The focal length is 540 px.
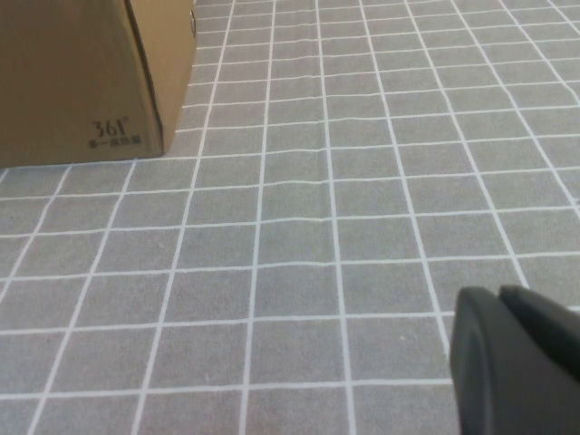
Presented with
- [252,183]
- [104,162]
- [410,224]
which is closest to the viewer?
[410,224]

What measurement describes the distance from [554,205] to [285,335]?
18.8 cm

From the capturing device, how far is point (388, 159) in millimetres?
385

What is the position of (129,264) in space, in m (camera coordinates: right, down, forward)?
(-0.091, 0.024, 0.325)

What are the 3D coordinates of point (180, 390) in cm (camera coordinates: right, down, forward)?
(-4.8, 7.8, 25.8)

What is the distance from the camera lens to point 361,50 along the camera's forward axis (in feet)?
1.707

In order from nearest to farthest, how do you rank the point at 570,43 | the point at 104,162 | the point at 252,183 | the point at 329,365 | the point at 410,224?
1. the point at 329,365
2. the point at 410,224
3. the point at 252,183
4. the point at 104,162
5. the point at 570,43

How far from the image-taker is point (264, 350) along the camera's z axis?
271mm

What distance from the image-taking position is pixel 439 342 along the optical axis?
0.267 meters

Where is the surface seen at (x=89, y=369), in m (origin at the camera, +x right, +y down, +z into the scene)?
(-0.095, 0.072, 0.271)

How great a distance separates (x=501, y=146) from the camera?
38.7 centimetres

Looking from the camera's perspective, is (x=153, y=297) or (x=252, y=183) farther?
(x=252, y=183)

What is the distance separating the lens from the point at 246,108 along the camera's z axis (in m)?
0.455

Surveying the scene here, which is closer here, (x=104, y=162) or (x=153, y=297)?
(x=153, y=297)

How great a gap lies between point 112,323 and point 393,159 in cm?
21.6

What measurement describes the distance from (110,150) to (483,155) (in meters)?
0.267

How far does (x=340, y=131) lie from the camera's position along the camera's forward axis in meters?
0.416

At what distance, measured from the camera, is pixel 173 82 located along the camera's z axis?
0.435 m

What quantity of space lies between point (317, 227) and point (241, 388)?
11.7cm

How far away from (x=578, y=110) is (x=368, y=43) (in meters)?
0.202

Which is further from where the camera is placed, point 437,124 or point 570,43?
point 570,43

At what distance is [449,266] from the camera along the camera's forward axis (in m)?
0.305

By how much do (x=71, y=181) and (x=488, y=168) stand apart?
291 mm
